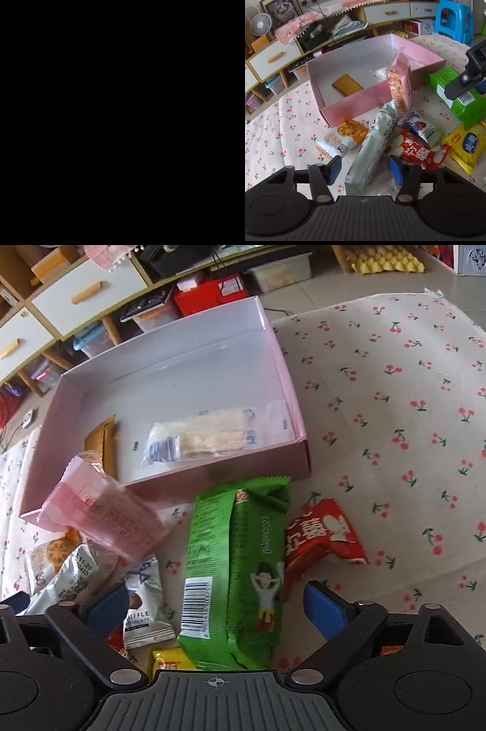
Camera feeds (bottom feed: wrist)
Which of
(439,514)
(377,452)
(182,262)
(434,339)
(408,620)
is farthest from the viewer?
(182,262)

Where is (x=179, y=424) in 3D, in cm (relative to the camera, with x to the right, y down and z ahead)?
(-5.0, -5.1, 24.1)

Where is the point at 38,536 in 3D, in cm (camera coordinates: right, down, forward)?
(-21.2, 4.8, 27.0)

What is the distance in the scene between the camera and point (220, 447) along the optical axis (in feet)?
0.74

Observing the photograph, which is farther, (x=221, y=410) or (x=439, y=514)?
(x=221, y=410)

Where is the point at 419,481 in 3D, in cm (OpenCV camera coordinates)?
(12.2, -0.7, 18.9)

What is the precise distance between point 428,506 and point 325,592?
0.12 metres

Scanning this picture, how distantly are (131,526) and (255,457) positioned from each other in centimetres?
9.0

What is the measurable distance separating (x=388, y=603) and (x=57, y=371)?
1.32m

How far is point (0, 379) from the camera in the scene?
0.92 m

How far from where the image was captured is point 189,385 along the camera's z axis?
0.29 m

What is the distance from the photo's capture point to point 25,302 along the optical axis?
697mm

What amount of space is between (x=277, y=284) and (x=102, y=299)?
577 mm

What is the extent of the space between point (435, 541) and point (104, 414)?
33.4cm

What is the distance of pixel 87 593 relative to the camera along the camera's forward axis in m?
0.20

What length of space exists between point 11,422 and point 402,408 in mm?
1506

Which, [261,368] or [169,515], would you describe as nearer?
[169,515]

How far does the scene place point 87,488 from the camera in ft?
0.53

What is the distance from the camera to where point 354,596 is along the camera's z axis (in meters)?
0.17

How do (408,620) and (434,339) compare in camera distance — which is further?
(434,339)

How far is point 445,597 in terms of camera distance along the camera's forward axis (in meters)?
0.15

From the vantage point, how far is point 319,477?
214 millimetres

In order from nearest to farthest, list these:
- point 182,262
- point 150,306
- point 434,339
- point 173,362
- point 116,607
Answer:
point 116,607, point 434,339, point 173,362, point 182,262, point 150,306
